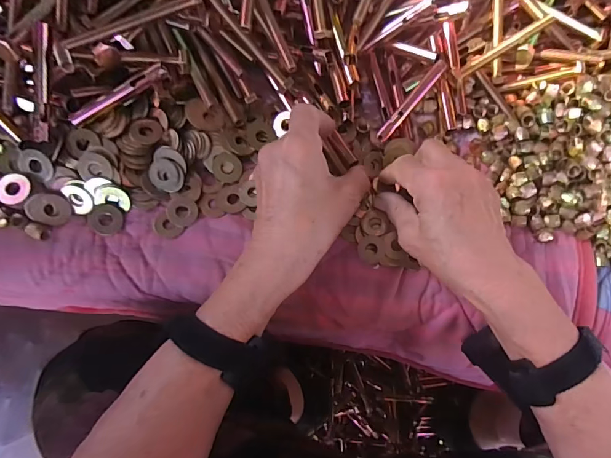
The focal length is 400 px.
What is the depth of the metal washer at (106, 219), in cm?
32.1
